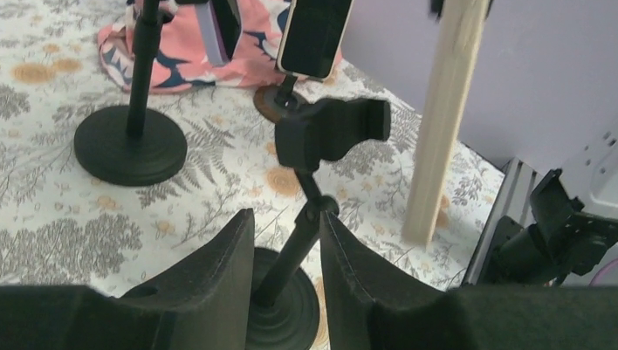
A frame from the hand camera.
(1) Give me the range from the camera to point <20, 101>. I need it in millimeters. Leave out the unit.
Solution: 381
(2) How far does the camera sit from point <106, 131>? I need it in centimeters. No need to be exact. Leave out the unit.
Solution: 38
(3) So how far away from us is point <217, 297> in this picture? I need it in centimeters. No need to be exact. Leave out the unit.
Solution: 8
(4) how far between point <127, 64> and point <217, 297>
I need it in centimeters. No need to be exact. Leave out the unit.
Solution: 48
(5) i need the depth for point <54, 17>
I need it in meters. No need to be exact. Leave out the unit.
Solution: 0.50
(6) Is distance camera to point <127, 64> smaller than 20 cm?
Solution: Nope
